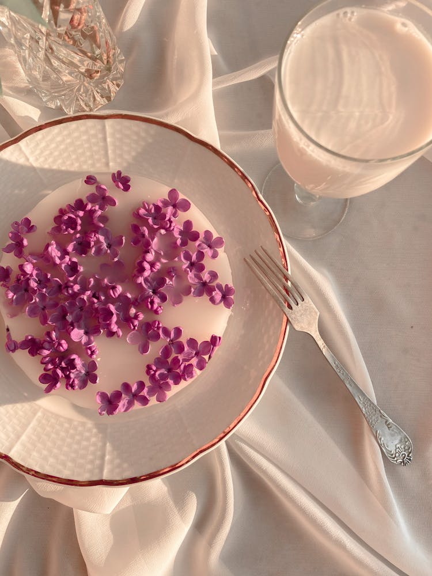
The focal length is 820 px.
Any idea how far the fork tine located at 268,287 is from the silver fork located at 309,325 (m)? 0.038 m
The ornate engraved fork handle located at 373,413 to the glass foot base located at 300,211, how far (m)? 0.152 m
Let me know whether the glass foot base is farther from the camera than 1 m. no
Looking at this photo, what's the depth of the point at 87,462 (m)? 0.525 m
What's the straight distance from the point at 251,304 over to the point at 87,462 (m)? 0.147 m
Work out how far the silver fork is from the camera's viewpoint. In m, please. 0.537 m
